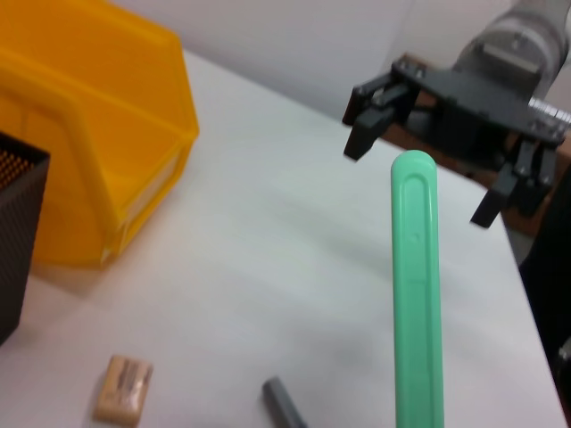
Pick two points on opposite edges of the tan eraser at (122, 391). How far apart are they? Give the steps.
Actual span ~ 2.1 cm
Edges: (103, 386), (144, 397)
Span in the image = sqrt((144 - 103)**2 + (397 - 386)**2) = 42 px
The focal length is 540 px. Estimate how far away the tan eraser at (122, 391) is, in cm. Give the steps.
Distance from the camera = focal length * actual span / span in the image = 540 * 2.1 / 42 = 27.0 cm
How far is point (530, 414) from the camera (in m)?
0.395
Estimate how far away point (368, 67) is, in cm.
72.0
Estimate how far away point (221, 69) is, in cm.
69.4
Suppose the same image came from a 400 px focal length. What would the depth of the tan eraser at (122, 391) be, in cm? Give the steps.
Distance from the camera = focal length * actual span / span in the image = 400 * 2.1 / 42 = 20.0 cm
